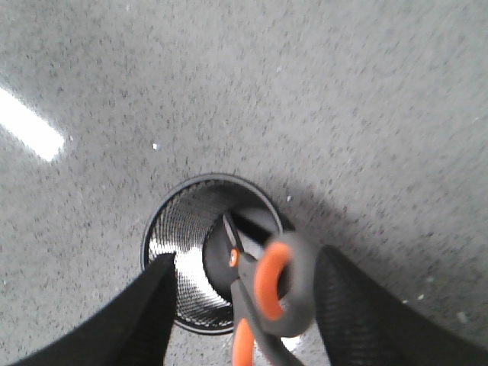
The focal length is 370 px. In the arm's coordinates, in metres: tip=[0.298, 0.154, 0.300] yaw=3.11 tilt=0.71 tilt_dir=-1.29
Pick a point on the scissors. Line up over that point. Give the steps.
Scissors: at (267, 316)
Where the gripper would land: (271, 280)
Offset right in the picture ~ -0.002 m
Offset up in the picture ~ -0.013 m
Picture right, in the arm's axes = (cos(yaw), sin(yaw)) = (cos(3.11), sin(3.11)) = (-1.000, 0.032)
Picture up, in the arm's axes = (-sin(yaw), cos(yaw)) = (-0.032, -1.000)
Move = offset right * picture right + offset up * picture up = -0.002 * (-1.000, 0.032) + (-0.013) * (-0.032, -1.000) = (0.002, 0.013) m
Goal = tip + move = (0.298, 0.154) + (0.002, 0.013) = (0.300, 0.167) m
Distance to move = sqrt(0.002**2 + 0.013**2) = 0.013 m
Lined up before the move (within 0.02 m)? 0.013 < 0.02, so yes
